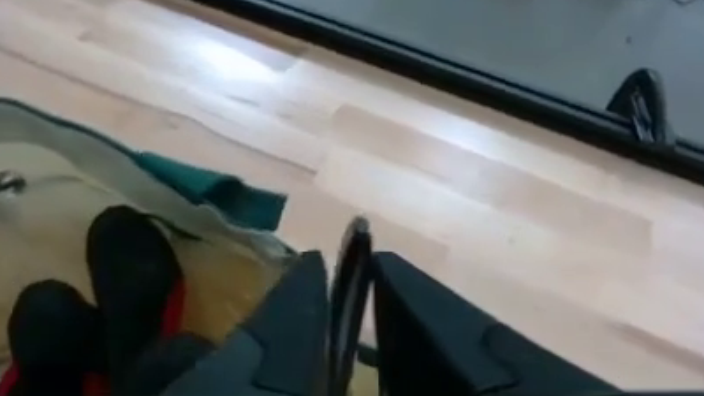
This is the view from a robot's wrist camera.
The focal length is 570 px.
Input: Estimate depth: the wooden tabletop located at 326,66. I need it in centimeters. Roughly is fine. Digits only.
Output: 45
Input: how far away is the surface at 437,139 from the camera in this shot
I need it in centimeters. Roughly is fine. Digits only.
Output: 41
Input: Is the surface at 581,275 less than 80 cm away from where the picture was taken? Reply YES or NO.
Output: YES
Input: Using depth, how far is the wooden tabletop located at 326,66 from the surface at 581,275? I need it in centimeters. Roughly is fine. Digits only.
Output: 24
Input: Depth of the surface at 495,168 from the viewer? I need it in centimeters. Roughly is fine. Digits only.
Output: 40
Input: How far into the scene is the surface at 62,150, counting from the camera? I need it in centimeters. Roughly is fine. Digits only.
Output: 18
